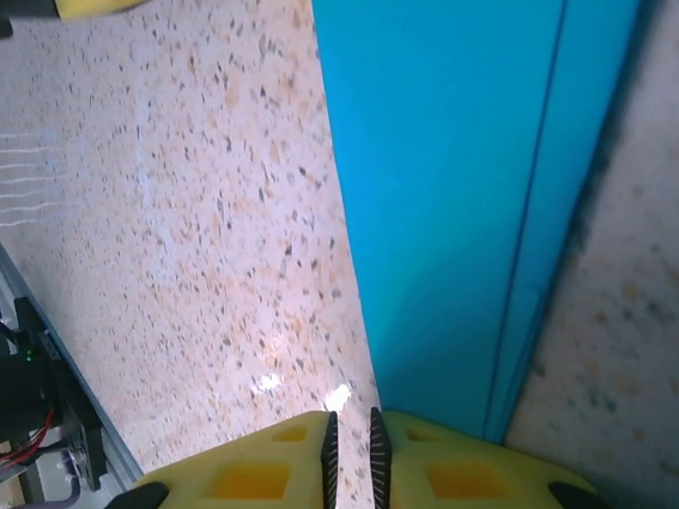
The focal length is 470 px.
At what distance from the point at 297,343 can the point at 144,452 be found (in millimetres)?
178

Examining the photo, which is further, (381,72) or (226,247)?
(226,247)

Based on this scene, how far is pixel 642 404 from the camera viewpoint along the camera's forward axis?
5.8cm

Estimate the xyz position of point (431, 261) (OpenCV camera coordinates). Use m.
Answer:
(0.015, 0.001, 0.076)

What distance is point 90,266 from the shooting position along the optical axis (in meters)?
0.243

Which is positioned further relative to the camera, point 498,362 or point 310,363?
point 310,363

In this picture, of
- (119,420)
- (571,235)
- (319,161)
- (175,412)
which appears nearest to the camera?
(571,235)

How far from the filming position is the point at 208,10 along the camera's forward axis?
0.366 feet

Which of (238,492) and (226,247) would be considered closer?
(238,492)

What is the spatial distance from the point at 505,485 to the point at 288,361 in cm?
6.6

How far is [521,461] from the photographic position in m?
0.066

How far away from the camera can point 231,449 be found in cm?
7.2

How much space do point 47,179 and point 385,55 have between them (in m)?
0.267

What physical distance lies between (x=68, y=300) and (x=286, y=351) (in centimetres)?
24.4

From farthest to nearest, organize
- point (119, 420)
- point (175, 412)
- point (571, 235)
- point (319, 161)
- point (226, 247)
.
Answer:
point (119, 420)
point (175, 412)
point (226, 247)
point (319, 161)
point (571, 235)

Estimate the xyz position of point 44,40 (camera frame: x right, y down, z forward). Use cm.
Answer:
(-13.6, -9.9, 21.8)

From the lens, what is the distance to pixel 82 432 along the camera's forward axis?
0.316 metres

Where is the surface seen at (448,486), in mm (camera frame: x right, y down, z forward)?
(16, 35, 70)

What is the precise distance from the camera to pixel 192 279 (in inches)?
5.98

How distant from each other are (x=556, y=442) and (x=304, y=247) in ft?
0.199

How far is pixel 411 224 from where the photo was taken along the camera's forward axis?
0.078 m

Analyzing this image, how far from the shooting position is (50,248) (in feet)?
1.009

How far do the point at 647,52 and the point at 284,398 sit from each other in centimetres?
10.6
